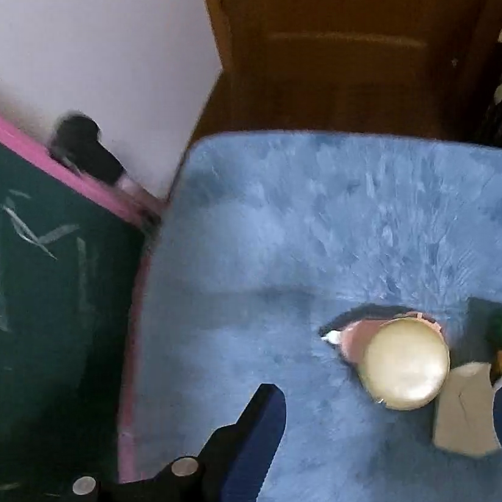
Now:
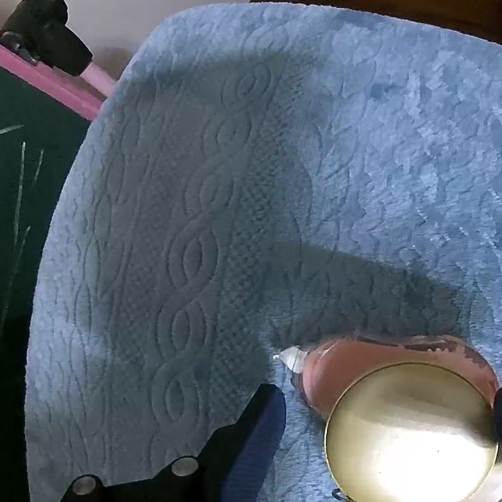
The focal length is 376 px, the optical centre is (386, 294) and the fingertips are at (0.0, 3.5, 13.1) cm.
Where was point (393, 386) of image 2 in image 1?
[388, 333]
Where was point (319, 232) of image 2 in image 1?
[334, 273]
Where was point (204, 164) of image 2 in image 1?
[259, 244]
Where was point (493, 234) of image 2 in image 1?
[428, 257]
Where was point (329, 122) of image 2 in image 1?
[326, 211]
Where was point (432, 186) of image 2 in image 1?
[390, 237]
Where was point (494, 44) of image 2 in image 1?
[413, 138]
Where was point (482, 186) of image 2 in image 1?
[417, 232]
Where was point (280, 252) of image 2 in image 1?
[314, 287]
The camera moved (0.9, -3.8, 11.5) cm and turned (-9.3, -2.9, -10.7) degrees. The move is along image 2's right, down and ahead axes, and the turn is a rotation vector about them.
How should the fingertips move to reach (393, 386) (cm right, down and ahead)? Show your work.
In image 1: (388, 333)
Lens distortion: small
With the camera's turn undone = (388, 333) rotated by (9.3, 2.9, 10.7) degrees = (405, 274)
Shift in y = 274 - 386 = -112 px
Pixels from centre = 274 - 294 = -20 px
Depth = (focal length · move down - pixels from centre · move ahead) / shift = (376 · (-3.8) - (-20) · 11.5) / (-112) = (-1428.8 - (-230)) / (-112) = -1198.8 / (-112) = 10.7 cm
Right of the camera = (x - centre x) · depth / focal length = (393 - 386) · 10.7 / 376 = 0.2 cm
Down from the camera = (y - centre y) · depth / focal length = (386 - 294) · 10.7 / 376 = 2.6 cm
Offset = (right, down, depth) - fingertips = (0.2, 2.6, 10.7) - (0.0, 3.5, 13.1) = (0.2, -0.9, -2.4) cm
Is that point where the fingertips would close? maybe
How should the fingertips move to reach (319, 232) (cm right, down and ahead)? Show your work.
In image 1: (334, 273)
Lens distortion: small
With the camera's turn undone = (334, 273) rotated by (9.3, 2.9, 10.7) degrees = (363, 204)
Shift in x = 363 - 319 = 44 px
Pixels from centre = 363 - 386 = -23 px
Depth = (focal length · move right - pixels from centre · move ahead) / shift = (376 · 0.9 - (-23) · 11.5) / 44 = (338.4 - (-264.5)) / 44 = 602.9 / 44 = 13.7 cm
Right of the camera = (x - centre x) · depth / focal length = (319 - 386) · 13.7 / 376 = -2.4 cm
Down from the camera = (y - centre y) · depth / focal length = (232 - 294) · 13.7 / 376 = -2.3 cm
Offset = (right, down, depth) - fingertips = (-2.4, -2.3, 13.7) - (0.0, 3.5, 13.1) = (-2.4, -5.8, 0.6) cm
Is that point where the fingertips would close? no
